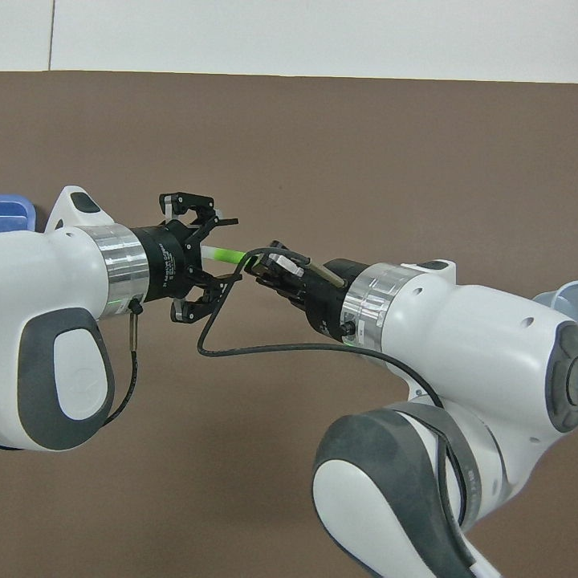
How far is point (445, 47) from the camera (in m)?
0.944
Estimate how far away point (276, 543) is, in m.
0.825
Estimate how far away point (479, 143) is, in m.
0.927
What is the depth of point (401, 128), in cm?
92.8
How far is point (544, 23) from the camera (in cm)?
95.7
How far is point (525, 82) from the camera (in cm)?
93.3
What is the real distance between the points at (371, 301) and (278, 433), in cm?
46.7
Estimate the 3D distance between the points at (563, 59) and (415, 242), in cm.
41.7
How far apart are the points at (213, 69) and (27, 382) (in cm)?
69.0
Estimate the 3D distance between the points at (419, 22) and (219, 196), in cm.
46.3
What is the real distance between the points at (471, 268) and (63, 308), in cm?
66.6
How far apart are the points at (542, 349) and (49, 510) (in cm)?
75.7
